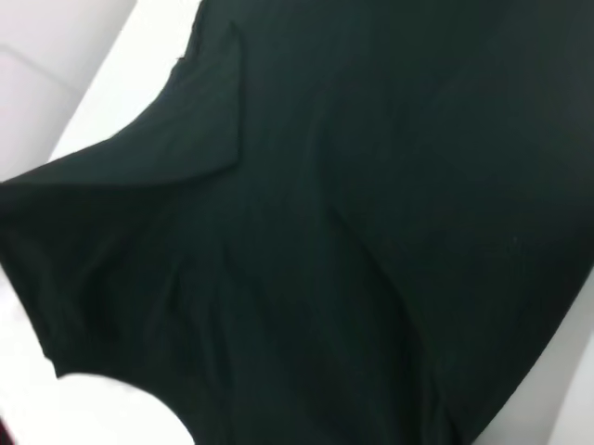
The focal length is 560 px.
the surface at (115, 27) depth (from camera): 0.901 meters.
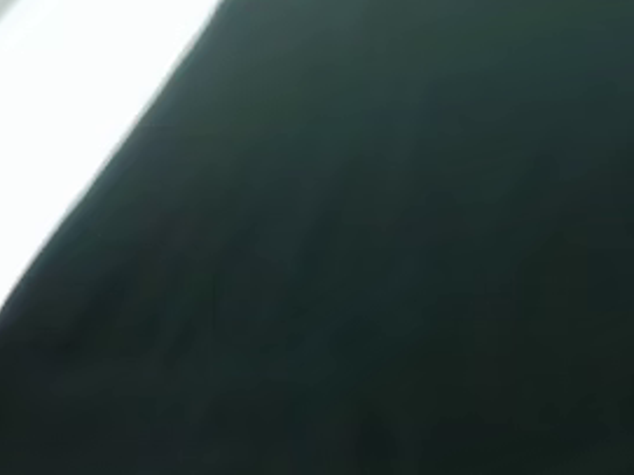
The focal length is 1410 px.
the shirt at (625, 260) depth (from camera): 0.386 meters.
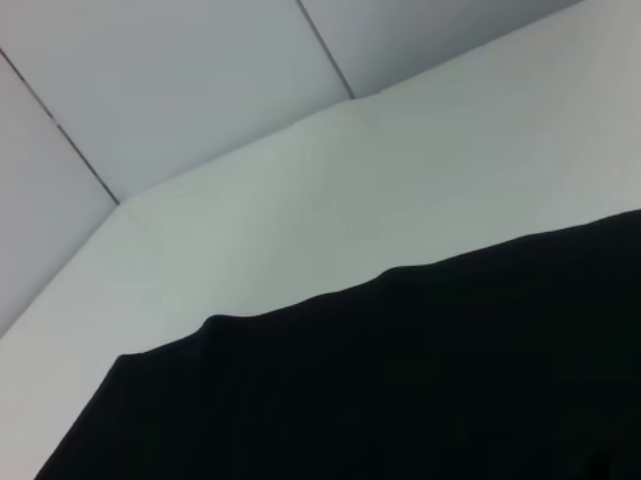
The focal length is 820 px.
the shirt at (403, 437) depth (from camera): 0.439 meters.
